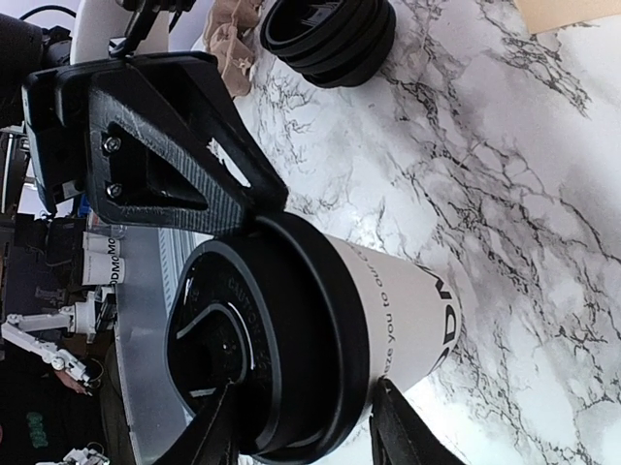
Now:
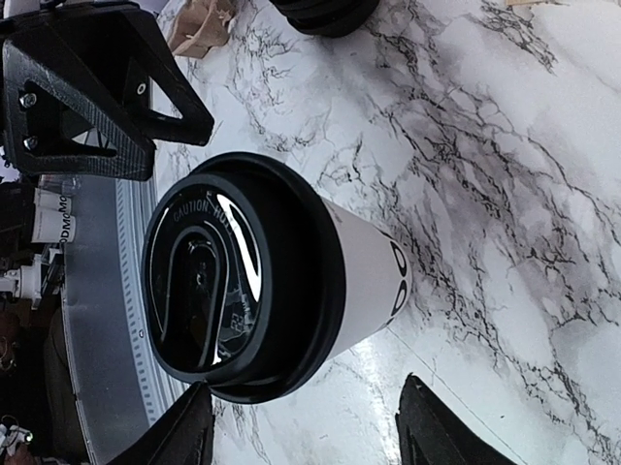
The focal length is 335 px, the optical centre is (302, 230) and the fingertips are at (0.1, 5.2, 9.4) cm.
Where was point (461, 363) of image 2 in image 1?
[482, 440]
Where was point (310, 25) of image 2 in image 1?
[327, 79]
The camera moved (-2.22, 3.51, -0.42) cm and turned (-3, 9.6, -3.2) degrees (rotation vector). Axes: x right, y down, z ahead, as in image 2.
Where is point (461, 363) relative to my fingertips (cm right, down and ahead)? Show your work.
In image 1: (482, 440)
Lens distortion: too large to triangulate
Estimated depth ~ 16.0 cm
Right of the camera ~ 8.7 cm
Down from the camera ~ 7.4 cm
From the fingertips = (right, down, depth) - fingertips = (8.7, 7.4, 16.0) - (0.1, 5.2, 9.4) = (8.6, 2.2, 6.6) cm
Is that point where the fingertips would close? no
